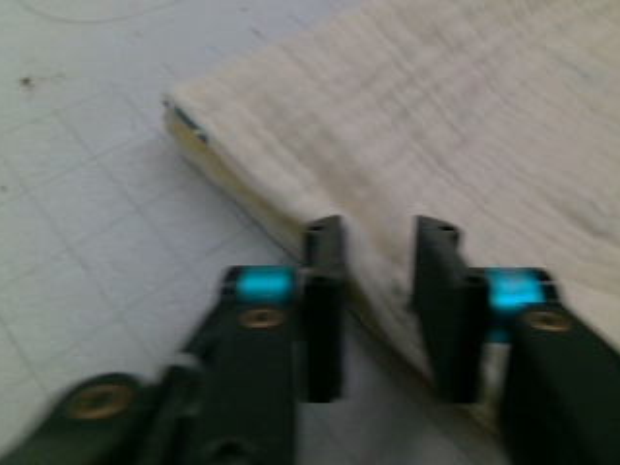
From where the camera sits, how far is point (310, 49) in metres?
0.155

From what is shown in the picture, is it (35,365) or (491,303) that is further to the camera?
(35,365)

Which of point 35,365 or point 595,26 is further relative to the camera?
point 595,26

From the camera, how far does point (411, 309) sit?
0.309 ft

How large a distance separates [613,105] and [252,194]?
0.513 feet

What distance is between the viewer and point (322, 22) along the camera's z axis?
0.166 metres

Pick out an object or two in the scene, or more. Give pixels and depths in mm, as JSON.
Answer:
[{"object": "cloth", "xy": [508, 124], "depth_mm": 153}]

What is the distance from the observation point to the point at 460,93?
6.21 inches

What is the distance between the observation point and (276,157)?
113 millimetres

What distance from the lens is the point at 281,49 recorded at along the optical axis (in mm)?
151

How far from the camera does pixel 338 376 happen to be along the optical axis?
3.00 inches

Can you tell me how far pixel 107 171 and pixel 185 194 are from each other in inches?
0.96

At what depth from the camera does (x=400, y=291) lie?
0.096 m

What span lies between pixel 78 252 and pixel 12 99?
0.065 meters

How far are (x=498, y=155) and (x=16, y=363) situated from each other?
0.148 m

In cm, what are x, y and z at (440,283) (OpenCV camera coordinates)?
(2.5, 1.0, 7.8)

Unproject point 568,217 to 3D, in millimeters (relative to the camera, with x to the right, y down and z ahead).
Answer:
(78, -4, 122)

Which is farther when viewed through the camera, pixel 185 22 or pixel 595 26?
pixel 595 26
